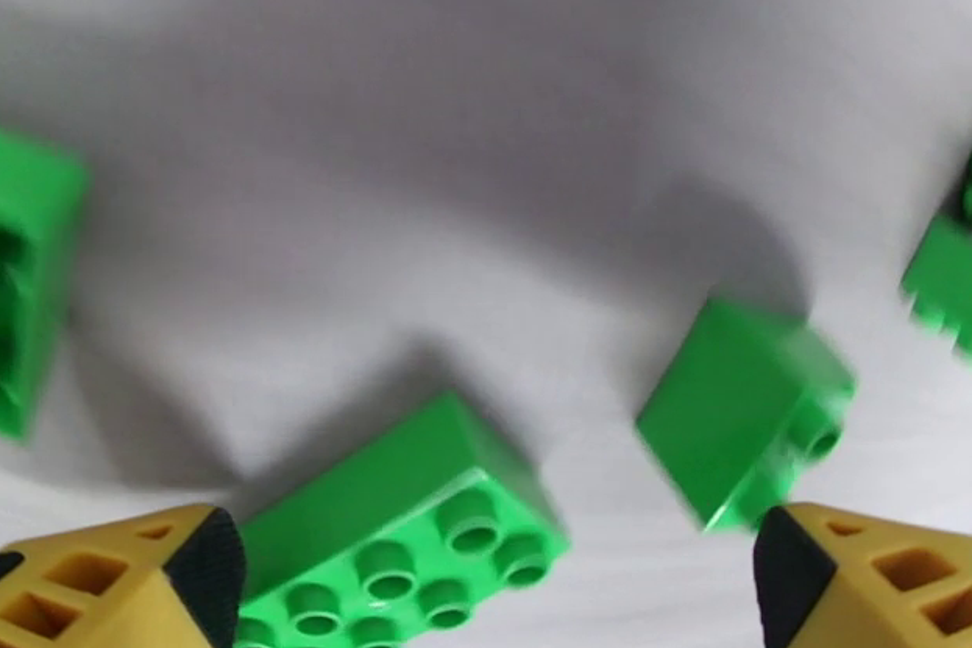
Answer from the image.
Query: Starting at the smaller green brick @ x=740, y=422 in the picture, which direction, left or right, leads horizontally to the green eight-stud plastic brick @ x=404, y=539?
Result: left
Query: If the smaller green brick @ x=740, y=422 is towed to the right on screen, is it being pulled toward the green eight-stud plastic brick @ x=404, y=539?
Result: no
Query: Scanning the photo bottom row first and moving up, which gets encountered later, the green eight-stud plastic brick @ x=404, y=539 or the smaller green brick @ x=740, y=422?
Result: the smaller green brick
